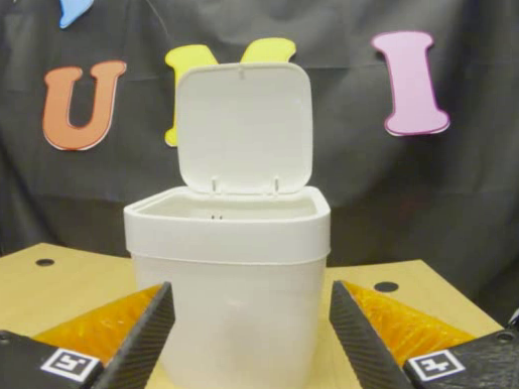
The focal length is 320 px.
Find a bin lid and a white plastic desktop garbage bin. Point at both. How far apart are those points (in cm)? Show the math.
Bin lid: at (241, 100), depth ≈ 43.9 cm
White plastic desktop garbage bin: at (228, 236), depth ≈ 26.4 cm
Gap across the image ≈ 16.0 cm
Depth gap = 43.9 - 26.4 = 17.5 cm
Total distance = sqrt(gap across the image^2 + depth gap^2) = sqrt(16.0^2 + 17.5^2) = 23.7 cm
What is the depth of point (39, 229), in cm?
87.2
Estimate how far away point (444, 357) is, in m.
0.061
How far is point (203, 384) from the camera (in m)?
0.287
